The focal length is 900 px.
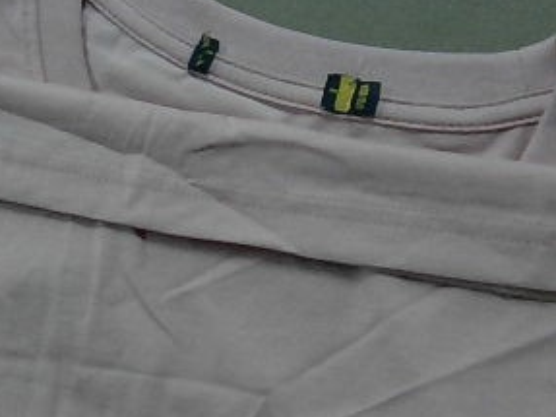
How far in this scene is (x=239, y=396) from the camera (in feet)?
0.91

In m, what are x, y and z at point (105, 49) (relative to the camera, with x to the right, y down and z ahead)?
(-0.058, -0.053, 0.298)

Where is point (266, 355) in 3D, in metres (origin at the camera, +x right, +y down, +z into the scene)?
(-0.004, 0.046, 0.278)

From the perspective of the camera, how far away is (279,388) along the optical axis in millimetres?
277

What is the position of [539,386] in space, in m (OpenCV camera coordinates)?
(0.076, 0.052, 0.268)

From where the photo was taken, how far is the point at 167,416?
0.28 meters

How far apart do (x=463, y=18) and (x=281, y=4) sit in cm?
5.7

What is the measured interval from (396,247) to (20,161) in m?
0.13

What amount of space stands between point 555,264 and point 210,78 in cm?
12.1

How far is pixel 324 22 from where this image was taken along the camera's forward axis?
290mm

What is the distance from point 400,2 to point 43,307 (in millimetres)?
150

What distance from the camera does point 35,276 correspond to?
11.40 inches

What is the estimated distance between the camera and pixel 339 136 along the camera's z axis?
0.937ft

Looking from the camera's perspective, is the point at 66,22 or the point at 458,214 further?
the point at 66,22

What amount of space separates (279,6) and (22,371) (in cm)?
14.5

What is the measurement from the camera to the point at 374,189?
280mm

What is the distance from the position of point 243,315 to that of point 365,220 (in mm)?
48

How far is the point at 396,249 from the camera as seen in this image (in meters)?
0.28

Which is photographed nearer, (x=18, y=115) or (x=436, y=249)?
(x=436, y=249)

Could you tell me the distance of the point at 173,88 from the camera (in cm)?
29.5
